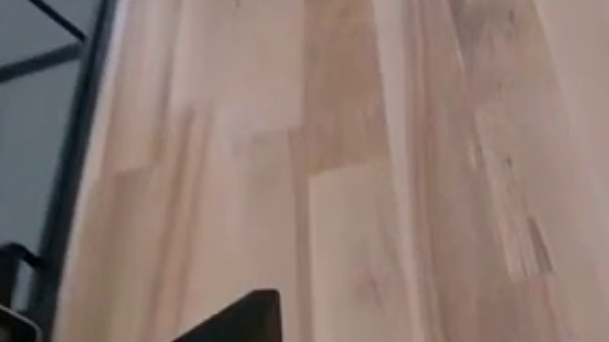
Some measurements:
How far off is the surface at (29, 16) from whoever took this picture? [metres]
2.198
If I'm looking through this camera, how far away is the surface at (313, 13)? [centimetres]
43.3
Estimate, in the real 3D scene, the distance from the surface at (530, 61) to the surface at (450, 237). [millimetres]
107
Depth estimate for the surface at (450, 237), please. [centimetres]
30.6
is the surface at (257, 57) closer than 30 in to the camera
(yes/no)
yes
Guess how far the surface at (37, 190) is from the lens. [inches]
67.4
